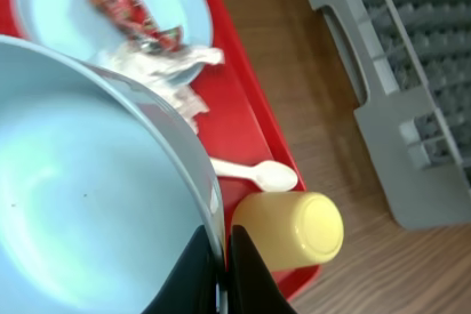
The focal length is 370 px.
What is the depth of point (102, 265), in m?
0.142
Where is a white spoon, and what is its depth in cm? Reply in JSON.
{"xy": [273, 176], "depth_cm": 38.2}
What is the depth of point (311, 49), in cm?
49.7
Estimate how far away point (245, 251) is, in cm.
7.7
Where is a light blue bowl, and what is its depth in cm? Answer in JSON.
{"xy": [37, 185], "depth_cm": 14.2}
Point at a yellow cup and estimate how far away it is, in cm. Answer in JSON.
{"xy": [290, 220], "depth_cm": 29.5}
